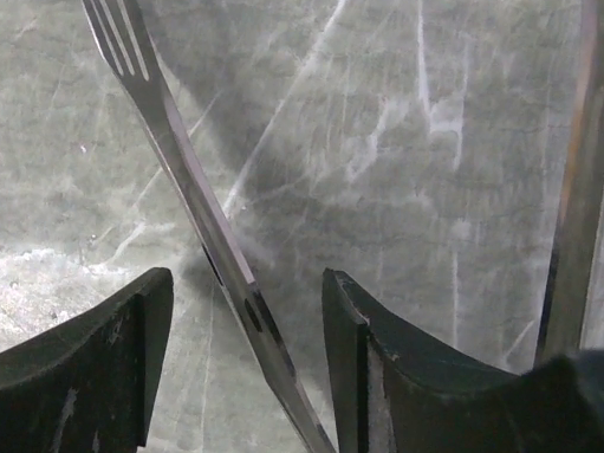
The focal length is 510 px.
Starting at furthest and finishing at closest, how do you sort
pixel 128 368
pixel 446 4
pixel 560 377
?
pixel 446 4
pixel 128 368
pixel 560 377

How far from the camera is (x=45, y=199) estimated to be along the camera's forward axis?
0.16 metres

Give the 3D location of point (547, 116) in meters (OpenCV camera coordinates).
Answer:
(0.067, -0.030, 0.143)

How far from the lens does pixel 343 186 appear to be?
0.15 metres

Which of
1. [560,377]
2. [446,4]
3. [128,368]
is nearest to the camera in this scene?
[560,377]

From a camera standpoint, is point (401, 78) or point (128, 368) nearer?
point (128, 368)

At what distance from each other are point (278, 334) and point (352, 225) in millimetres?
41

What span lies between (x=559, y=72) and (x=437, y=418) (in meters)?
0.12

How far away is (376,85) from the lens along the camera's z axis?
14.6 centimetres

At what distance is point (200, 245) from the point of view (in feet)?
0.51

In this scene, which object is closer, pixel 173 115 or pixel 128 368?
pixel 128 368

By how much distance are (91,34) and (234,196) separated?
6.6 cm

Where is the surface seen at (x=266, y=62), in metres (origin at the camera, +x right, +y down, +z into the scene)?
(-0.010, -0.047, 0.147)

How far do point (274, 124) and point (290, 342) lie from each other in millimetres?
66

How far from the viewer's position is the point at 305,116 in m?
0.15

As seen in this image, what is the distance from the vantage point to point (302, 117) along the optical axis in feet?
0.49

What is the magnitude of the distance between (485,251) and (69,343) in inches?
4.42

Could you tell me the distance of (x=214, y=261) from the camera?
0.16 meters

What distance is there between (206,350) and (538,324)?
3.88 inches

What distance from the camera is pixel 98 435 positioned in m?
0.09

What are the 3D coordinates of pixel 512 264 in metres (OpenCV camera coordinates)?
(0.059, 0.011, 0.149)

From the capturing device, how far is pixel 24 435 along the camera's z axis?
2.47 inches
